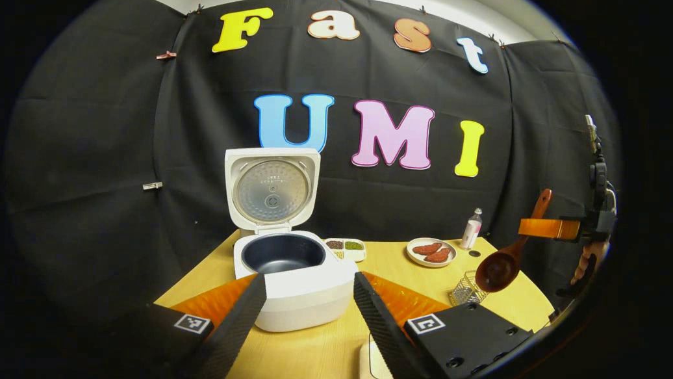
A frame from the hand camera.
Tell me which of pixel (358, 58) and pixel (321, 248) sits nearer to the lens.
pixel (321, 248)

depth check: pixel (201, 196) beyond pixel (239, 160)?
yes

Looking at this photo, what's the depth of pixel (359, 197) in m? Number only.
0.863

